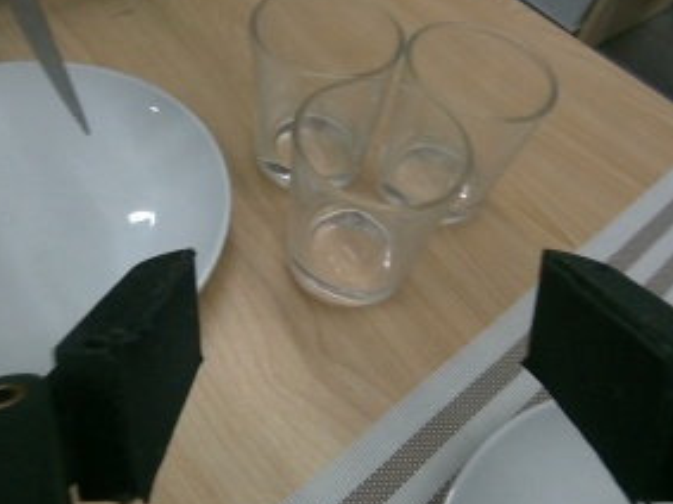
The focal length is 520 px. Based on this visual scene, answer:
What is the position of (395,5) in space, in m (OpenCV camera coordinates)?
(0.048, -0.200, 0.419)

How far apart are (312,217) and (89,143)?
15.3cm

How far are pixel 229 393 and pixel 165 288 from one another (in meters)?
0.15

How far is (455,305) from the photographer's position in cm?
26.6

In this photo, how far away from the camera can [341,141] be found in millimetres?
254

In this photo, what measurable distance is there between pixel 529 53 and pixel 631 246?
0.435ft

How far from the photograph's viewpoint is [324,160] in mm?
260

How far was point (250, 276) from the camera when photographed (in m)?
0.26

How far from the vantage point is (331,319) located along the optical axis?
251 mm

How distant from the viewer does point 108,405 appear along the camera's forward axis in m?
0.06

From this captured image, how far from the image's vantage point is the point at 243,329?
0.24 meters

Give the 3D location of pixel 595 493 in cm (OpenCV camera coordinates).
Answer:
(10.8, 10.1, 21.8)

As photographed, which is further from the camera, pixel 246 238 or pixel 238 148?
pixel 238 148

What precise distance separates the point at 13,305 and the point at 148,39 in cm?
21.3

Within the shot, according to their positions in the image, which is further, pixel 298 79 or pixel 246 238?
pixel 246 238

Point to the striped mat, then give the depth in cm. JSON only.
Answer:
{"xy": [488, 376], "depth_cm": 24.6}

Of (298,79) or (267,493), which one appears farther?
(298,79)

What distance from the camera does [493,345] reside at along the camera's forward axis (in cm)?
25.6
